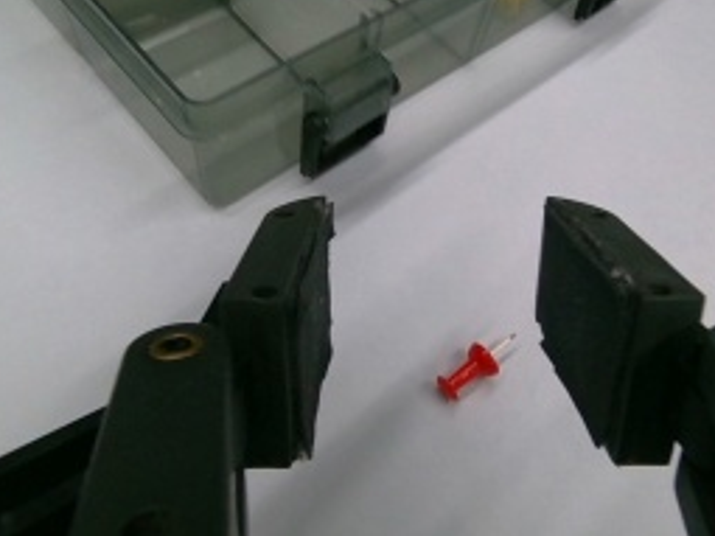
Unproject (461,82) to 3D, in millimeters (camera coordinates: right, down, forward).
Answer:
(33, -59, 190)

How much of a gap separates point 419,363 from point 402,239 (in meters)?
0.034

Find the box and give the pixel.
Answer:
(155, 94)

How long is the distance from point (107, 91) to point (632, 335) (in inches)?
6.19

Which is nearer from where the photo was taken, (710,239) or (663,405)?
(663,405)

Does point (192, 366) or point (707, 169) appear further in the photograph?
point (707, 169)

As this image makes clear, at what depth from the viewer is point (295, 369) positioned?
7.7 centimetres

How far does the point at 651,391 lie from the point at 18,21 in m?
0.198

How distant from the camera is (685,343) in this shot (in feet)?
0.240

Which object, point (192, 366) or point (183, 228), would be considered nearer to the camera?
point (192, 366)

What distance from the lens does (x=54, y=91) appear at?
17.3 cm

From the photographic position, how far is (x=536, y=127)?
185mm

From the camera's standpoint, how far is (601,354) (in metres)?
0.079

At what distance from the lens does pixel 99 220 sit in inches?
6.14

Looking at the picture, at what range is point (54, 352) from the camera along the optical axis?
0.139 m

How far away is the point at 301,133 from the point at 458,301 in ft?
0.190

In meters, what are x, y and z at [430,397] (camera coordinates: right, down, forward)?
(0.017, 0.030, 0.143)

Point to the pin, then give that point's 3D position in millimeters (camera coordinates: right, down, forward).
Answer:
[472, 369], at (27, 24, 142)

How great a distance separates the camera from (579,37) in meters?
0.206
